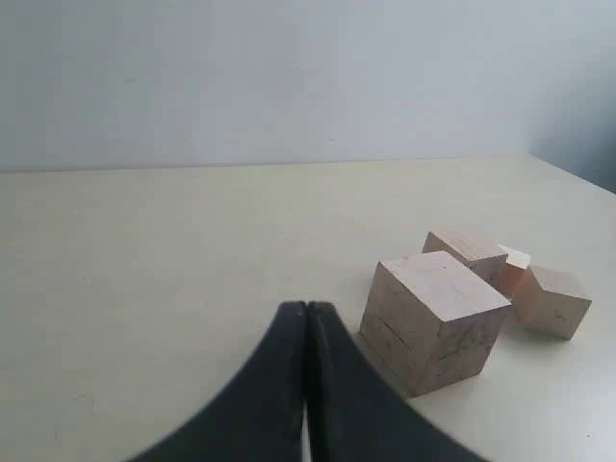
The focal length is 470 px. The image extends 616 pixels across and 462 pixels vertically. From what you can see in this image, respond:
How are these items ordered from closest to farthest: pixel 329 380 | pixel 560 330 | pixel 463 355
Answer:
1. pixel 329 380
2. pixel 463 355
3. pixel 560 330

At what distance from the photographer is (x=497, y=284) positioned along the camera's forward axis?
1.763 feet

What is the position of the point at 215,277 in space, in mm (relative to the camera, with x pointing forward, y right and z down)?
(483, -93, 69)

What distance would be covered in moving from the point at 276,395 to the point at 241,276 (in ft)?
1.387

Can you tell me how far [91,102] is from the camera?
630 millimetres

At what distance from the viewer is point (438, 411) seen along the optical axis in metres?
0.370

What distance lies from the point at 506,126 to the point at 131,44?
2.524ft

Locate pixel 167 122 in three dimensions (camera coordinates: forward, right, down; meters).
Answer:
(0.687, -0.200, -0.126)

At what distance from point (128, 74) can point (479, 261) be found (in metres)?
0.495

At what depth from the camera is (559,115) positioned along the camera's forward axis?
3.534 feet

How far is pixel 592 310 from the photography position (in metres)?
0.537

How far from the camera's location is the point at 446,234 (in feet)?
1.708

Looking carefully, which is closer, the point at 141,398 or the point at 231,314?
the point at 141,398

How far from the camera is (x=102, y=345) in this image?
0.381m

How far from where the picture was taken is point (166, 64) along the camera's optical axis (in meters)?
0.647

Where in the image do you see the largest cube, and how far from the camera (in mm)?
(435, 319), 350 mm

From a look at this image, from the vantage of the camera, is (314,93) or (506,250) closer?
(506,250)

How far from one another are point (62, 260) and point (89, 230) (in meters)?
0.062
